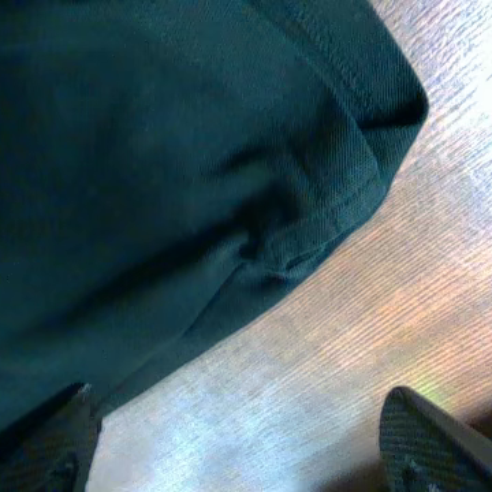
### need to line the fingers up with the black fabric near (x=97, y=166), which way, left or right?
Left.

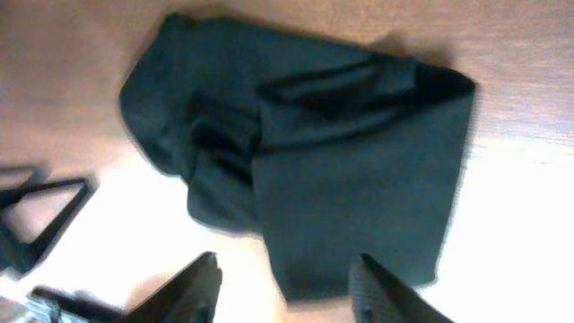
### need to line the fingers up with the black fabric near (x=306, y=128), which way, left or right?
Right.

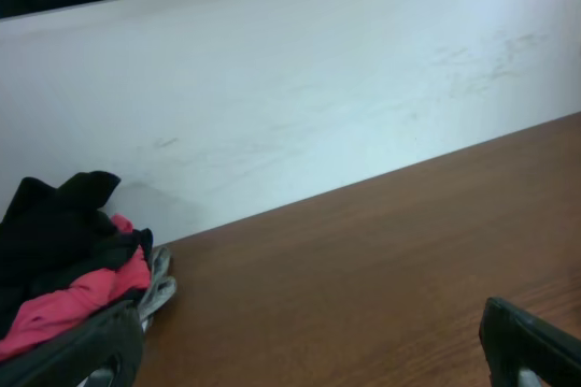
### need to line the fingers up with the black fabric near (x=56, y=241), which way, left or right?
Left.

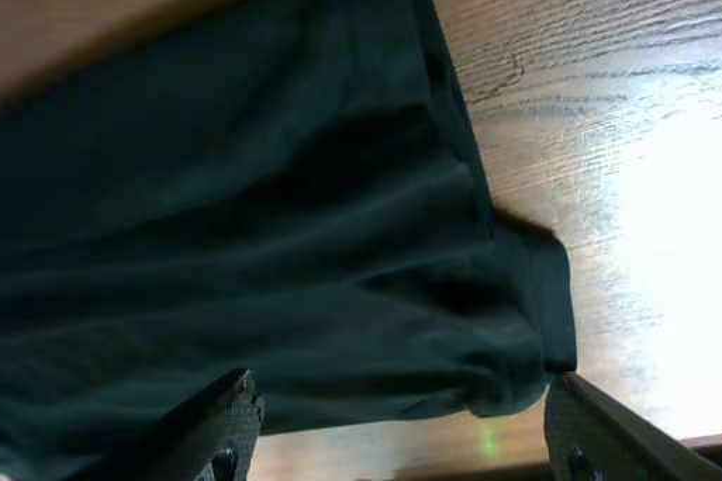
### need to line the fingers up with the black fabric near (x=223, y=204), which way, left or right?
Left.

